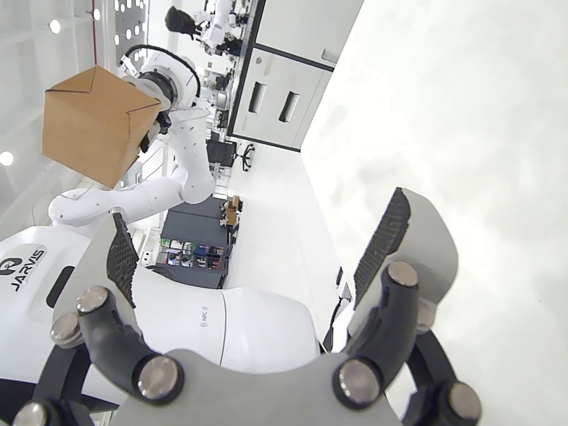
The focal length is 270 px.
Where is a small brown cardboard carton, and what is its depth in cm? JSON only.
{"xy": [97, 118], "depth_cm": 24.0}
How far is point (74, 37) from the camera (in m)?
5.514
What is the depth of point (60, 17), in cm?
504.3
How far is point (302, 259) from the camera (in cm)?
222.4
